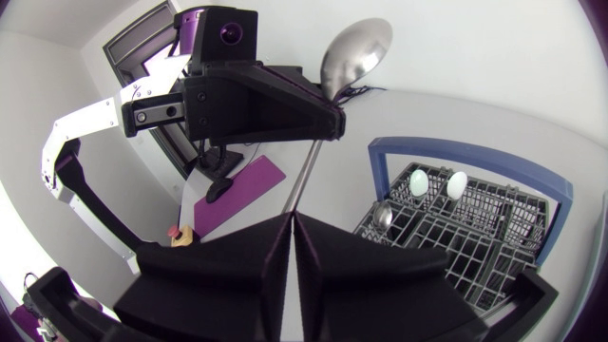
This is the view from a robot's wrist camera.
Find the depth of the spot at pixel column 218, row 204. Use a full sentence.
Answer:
Measured from the camera, the spot at pixel column 218, row 204 is 69.5 cm away.
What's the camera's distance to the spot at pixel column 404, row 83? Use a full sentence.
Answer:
The spot at pixel column 404, row 83 has a depth from the camera of 72.3 cm.
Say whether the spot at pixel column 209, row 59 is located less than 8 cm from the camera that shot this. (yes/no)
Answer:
No.
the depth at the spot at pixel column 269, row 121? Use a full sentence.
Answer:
In camera coordinates, the spot at pixel column 269, row 121 has a depth of 11.3 cm.
